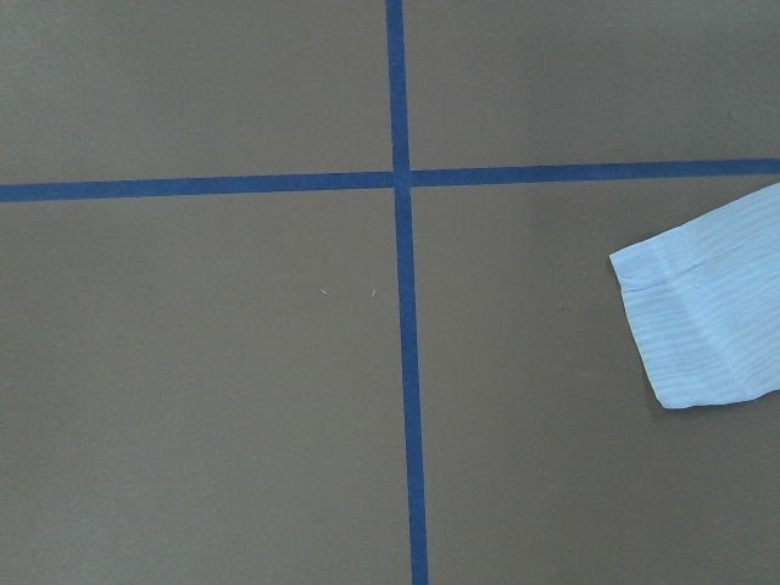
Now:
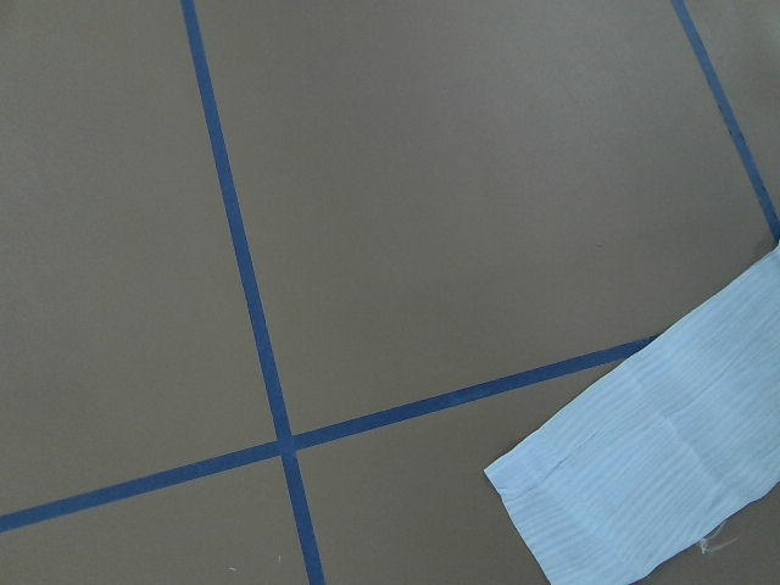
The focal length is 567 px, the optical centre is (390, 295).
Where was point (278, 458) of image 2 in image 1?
[391, 190]
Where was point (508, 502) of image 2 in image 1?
[628, 293]
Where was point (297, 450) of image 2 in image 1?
[413, 186]
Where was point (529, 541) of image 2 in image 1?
[640, 338]
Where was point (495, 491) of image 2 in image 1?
[616, 279]
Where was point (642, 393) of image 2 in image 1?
out of view
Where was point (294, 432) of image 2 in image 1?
[412, 167]
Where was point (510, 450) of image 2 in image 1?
[643, 241]
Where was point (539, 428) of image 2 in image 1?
[681, 225]
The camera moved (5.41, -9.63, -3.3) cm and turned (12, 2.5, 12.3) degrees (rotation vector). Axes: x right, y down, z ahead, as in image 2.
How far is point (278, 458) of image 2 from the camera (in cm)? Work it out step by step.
In image 1: (391, 190)
Lens distortion: small
Corrected for the turn = (391, 190) rotated by (-12, -2.5, -12.3) degrees = (357, 314)
Disparity in y = 314 - 458 = -144 px
Pixels from centre = 314 - 295 = 19 px
Depth = (focal length × move down - pixels from centre × move ahead) / disparity = (567 × (-9.63) - 19 × (-3.3)) / (-144) = (-5460.21 - (-62.7)) / (-144) = -5397.51 / (-144) = 37.5 cm
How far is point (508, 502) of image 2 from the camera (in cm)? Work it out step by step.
In image 1: (628, 293)
Lens distortion: small
Corrected for the turn = (628, 293) rotated by (-12, -2.5, -12.3) degrees = (609, 363)
Disparity in y = 363 - 502 = -139 px
Pixels from centre = 363 - 295 = 68 px
Depth = (focal length × move down - pixels from centre × move ahead) / disparity = (567 × (-9.63) - 68 × (-3.3)) / (-139) = (-5460.21 - (-224.4)) / (-139) = -5235.81 / (-139) = 37.7 cm
